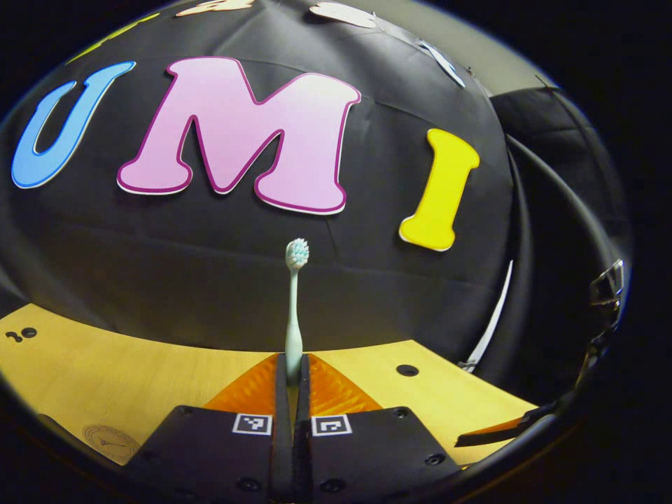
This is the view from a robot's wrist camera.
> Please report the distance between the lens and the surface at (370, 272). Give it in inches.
16.6 inches.
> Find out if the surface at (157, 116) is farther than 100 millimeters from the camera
Yes.
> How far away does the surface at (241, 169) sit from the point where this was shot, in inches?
11.4 inches.
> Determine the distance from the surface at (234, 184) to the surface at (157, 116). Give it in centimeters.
19.9 centimeters.
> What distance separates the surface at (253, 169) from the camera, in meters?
0.302 meters.
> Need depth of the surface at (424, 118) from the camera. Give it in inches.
15.4 inches.
